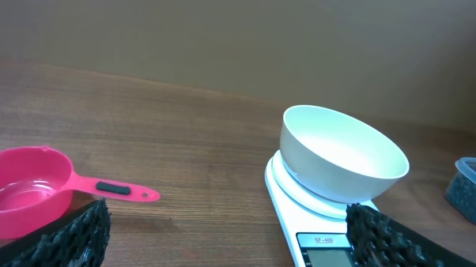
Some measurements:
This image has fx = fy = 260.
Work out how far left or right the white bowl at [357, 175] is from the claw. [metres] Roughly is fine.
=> 0.13 metres to the right or so.
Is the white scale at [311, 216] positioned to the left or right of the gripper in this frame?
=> For the white scale at [311, 216], it's right.
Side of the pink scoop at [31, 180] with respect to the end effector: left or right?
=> That's left.
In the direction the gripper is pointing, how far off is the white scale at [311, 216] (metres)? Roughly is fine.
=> About 0.16 metres, forward only.
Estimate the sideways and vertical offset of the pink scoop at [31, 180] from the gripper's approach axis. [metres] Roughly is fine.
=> Aligning the claw with the pink scoop at [31, 180] in the end effector's frame takes 0.22 metres to the left and 0.10 metres down.
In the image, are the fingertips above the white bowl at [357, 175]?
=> No.
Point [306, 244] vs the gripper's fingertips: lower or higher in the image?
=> Point [306, 244] is lower in the image.
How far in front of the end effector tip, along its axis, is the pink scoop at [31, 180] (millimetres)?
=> Close to 150 millimetres.
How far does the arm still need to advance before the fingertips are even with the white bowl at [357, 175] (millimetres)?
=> Looks like 150 millimetres.
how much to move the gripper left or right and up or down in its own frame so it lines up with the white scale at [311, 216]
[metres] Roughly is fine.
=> Go 0.10 metres to the right and 0.16 metres down.
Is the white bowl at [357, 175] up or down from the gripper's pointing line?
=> For pointing at the white bowl at [357, 175], the required vertical shift in the tool frame is down.
